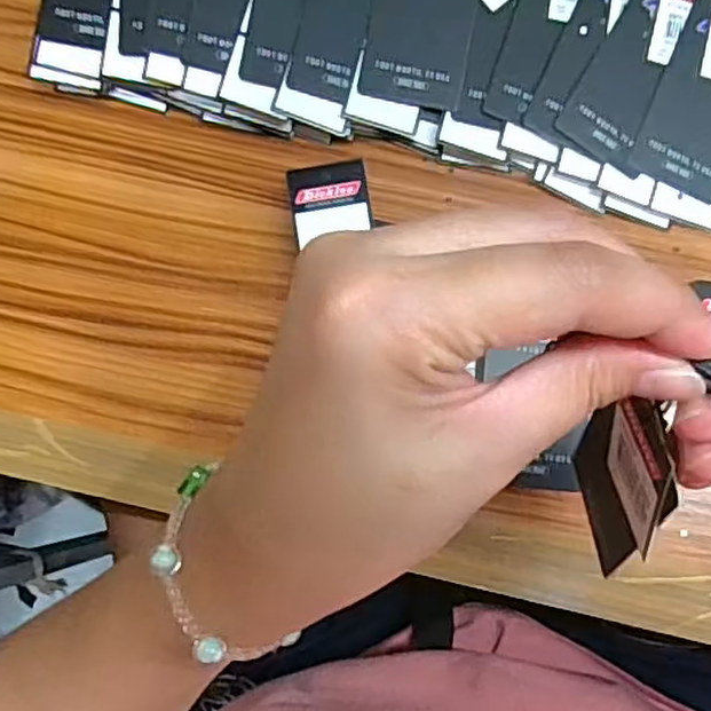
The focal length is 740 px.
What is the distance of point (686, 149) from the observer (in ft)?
1.183

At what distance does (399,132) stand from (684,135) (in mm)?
140

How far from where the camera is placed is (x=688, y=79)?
36.2 cm

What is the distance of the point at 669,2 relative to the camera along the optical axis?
0.364 meters

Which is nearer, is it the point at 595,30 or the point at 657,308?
the point at 657,308

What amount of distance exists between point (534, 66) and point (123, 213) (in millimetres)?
219

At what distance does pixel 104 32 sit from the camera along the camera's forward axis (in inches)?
15.08

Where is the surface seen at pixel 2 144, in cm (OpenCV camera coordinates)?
(-18.0, -10.7, 40.9)

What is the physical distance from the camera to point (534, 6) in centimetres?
37.0

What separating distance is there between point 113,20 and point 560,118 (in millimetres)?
221

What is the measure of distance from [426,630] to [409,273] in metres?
0.352

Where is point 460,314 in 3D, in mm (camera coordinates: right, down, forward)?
(19, -7, 130)

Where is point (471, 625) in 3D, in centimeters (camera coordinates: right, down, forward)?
(7.1, 16.5, 43.0)

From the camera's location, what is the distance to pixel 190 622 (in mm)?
180

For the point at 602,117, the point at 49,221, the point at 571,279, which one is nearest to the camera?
the point at 571,279

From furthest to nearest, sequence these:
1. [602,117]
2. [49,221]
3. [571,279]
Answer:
[49,221] → [602,117] → [571,279]

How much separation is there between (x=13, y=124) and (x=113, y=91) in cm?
6.1

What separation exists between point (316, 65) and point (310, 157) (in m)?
0.042

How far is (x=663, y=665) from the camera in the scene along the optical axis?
0.401 m

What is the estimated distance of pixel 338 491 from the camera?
0.482ft

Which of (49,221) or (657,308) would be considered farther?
(49,221)

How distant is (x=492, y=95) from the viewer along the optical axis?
366 mm

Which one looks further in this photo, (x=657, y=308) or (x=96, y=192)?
(x=96, y=192)
